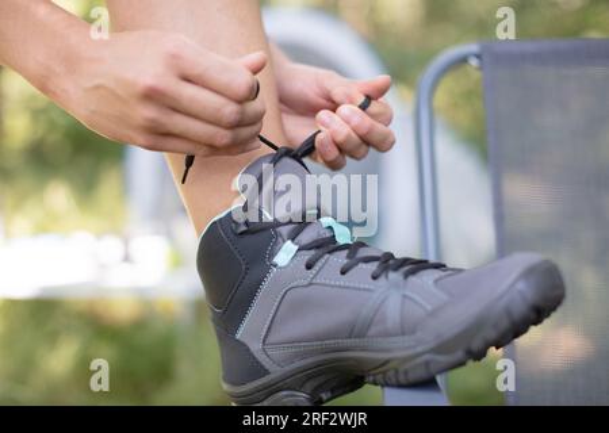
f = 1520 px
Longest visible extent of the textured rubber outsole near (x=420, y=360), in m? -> Roughly 0.252 m at its longest.
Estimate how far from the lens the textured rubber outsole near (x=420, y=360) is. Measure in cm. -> I'd estimate 111.5 cm.
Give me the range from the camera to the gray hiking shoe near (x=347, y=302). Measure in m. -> It's about 1.164 m away.
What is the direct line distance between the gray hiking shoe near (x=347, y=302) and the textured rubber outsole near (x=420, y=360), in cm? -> Roughly 8.2 cm.
